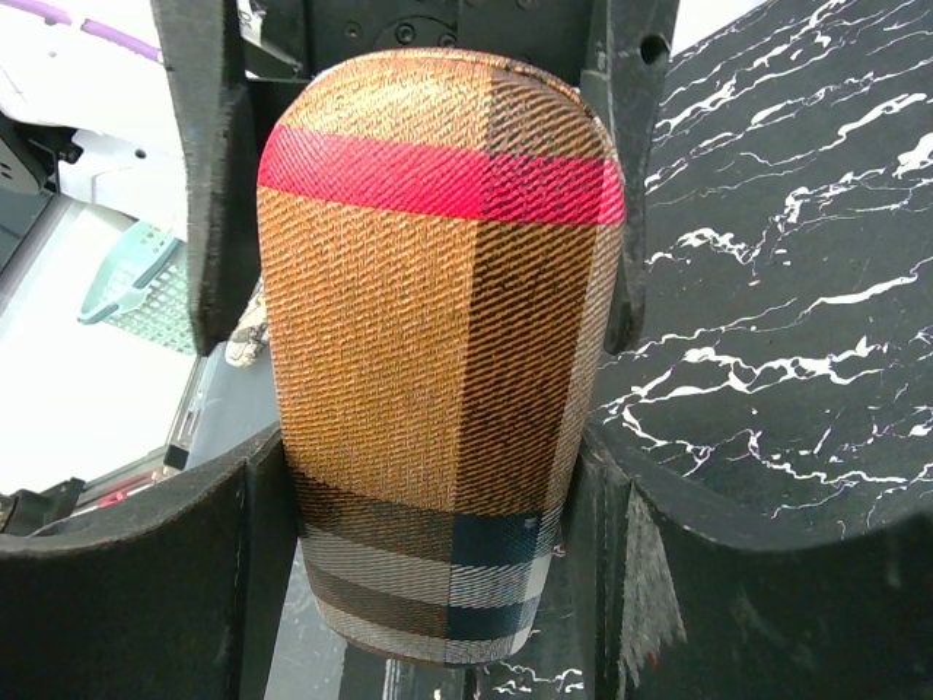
Input: Can you estimate how wide the case actually is (mm)? A rough figure will do. Answer in JSON.
Output: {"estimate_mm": 58}
